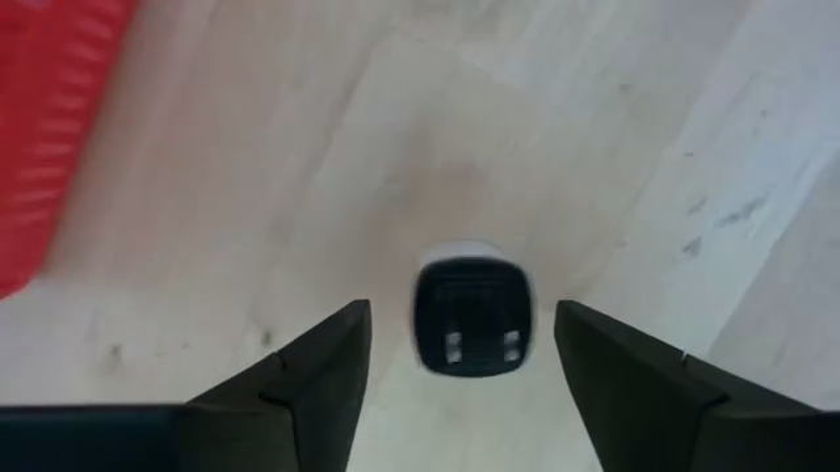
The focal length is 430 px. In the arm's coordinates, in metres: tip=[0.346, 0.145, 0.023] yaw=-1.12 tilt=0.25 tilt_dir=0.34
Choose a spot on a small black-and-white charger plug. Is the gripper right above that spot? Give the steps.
Small black-and-white charger plug: pixel (474, 319)
Going straight down, the gripper lands at: (462, 314)
Error right in the image ~ 0.003 m
Error up in the image ~ -0.001 m
Image right, in the arm's axes = (cos(yaw), sin(yaw)) = (cos(-1.12), sin(-1.12)) = (0.436, -0.900)
Image up, in the arm's axes = (-sin(yaw), cos(yaw)) = (0.900, 0.436)
Move = error right * image right + error up * image up = 0.003 * (0.436, -0.900) + (-0.001) * (0.900, 0.436) = (0.000, -0.003) m
Target = tip + move = (0.346, 0.145) + (0.000, -0.003) = (0.346, 0.142) m
Distance to move = sqrt(0.000**2 + (-0.003)**2) = 0.003 m
Lined up (within 0.02 m)? 0.003 < 0.02, so yes
